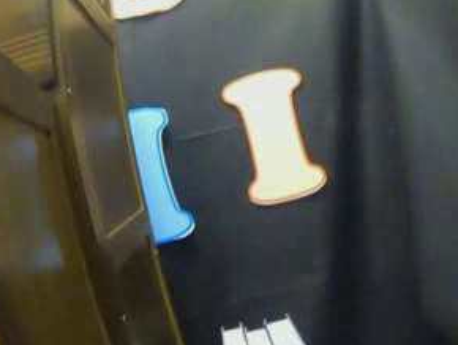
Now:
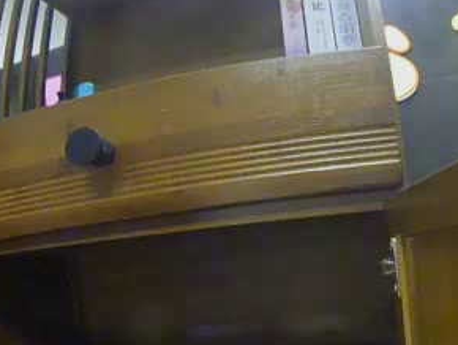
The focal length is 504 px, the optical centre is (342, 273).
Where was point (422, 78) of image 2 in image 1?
out of view
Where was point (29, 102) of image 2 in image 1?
out of view
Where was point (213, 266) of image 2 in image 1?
out of view
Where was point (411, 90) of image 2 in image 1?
out of view
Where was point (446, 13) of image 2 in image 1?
out of view
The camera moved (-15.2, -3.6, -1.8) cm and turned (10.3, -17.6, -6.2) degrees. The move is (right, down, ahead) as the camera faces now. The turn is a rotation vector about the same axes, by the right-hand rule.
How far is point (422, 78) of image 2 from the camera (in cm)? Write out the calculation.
In image 1: out of view, so can't triangulate
Depth ≈ 107.6 cm
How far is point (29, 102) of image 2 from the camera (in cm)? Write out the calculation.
In image 1: out of view, so can't triangulate
Depth ≈ 64.7 cm
